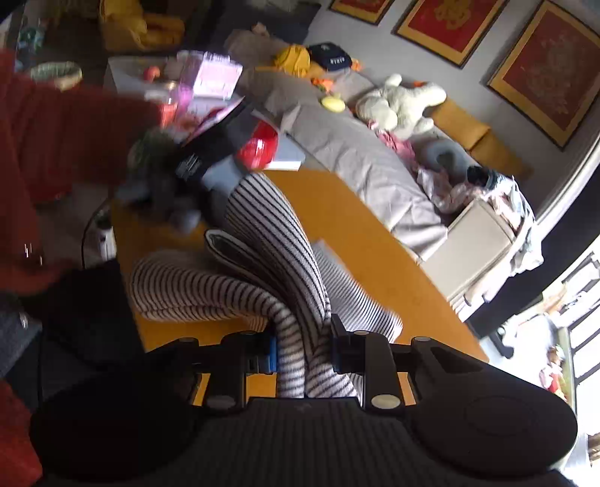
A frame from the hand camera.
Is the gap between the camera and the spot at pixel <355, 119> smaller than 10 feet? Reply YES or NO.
YES.
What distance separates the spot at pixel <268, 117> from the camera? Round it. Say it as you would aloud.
Five feet.
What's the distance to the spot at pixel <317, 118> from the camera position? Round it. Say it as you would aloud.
Five feet.
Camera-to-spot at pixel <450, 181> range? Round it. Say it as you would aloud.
Five feet.
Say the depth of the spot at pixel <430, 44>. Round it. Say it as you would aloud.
Five feet.
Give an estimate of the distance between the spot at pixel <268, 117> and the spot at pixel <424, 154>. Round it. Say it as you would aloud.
Three feet.
